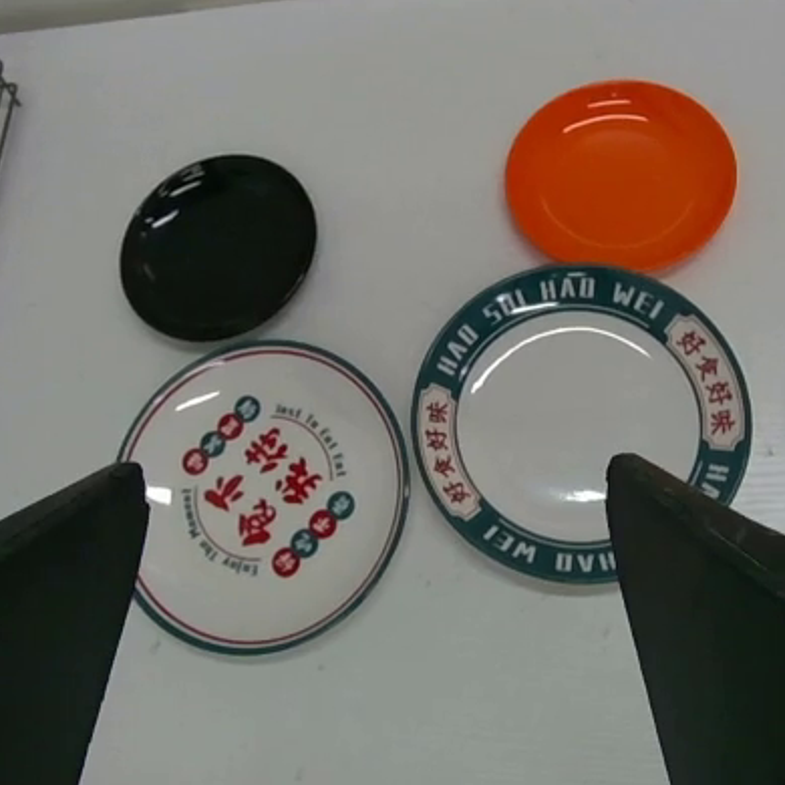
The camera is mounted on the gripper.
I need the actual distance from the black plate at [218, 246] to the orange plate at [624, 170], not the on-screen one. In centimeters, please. approx. 29.4 cm
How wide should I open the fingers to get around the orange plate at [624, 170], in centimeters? approx. 15.2 cm
